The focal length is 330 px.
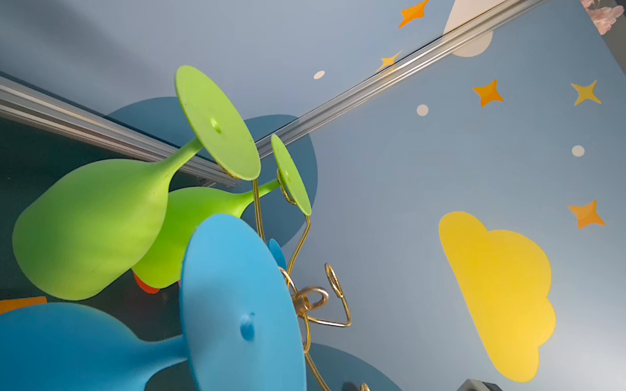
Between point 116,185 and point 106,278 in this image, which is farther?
point 106,278

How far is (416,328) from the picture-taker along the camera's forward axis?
81.0cm

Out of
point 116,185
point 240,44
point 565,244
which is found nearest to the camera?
point 116,185

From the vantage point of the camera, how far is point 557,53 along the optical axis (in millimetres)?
799

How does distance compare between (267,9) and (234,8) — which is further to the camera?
(267,9)

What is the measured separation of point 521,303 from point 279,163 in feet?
2.37

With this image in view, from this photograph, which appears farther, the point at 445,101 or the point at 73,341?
the point at 445,101

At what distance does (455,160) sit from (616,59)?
1.073 feet

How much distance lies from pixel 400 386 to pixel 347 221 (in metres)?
0.38

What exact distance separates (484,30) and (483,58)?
0.179ft

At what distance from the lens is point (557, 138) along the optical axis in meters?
0.79

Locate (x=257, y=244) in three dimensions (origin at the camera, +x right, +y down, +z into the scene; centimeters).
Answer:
(-2.4, 2.0, 13.4)

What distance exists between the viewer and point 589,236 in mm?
766

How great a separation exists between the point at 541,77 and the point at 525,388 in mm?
609

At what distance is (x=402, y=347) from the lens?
0.81m

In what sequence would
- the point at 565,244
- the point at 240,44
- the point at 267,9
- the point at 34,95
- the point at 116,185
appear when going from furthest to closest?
the point at 565,244, the point at 240,44, the point at 267,9, the point at 34,95, the point at 116,185

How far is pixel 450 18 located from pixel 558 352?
0.67m

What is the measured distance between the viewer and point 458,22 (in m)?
0.79

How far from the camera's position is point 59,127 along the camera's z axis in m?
0.40

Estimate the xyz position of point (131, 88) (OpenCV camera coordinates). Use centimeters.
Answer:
(-28.4, -15.4, 48.1)

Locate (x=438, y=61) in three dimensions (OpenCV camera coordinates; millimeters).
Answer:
(276, -284, 841)

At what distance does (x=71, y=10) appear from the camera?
326 mm

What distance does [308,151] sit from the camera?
2.912 ft
